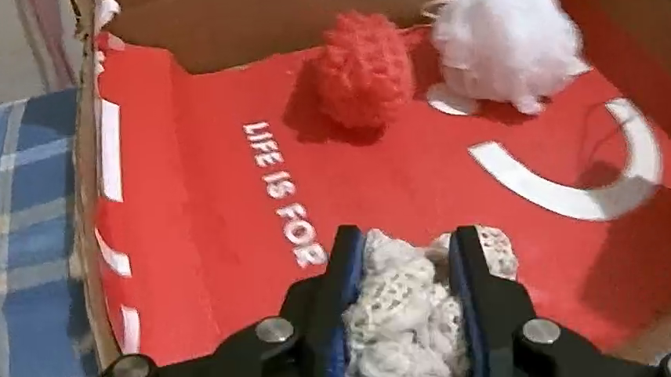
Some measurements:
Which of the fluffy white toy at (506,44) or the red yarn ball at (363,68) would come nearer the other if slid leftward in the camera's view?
the fluffy white toy
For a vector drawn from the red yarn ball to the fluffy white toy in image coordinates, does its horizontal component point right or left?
right
